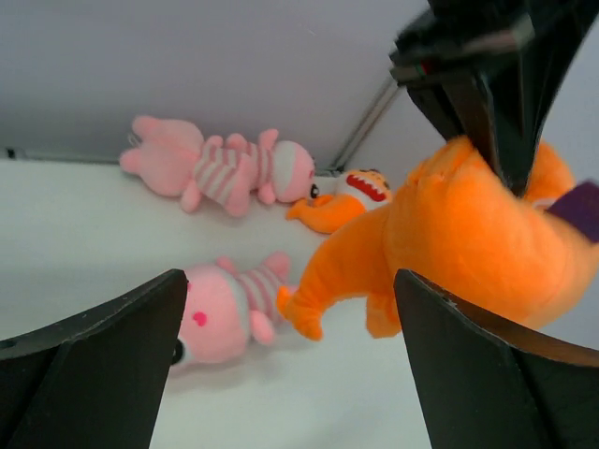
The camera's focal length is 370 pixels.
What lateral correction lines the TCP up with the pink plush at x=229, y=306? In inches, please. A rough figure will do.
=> 3 in to the left.
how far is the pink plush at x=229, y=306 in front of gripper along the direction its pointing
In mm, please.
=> 108 mm in the pointing direction.
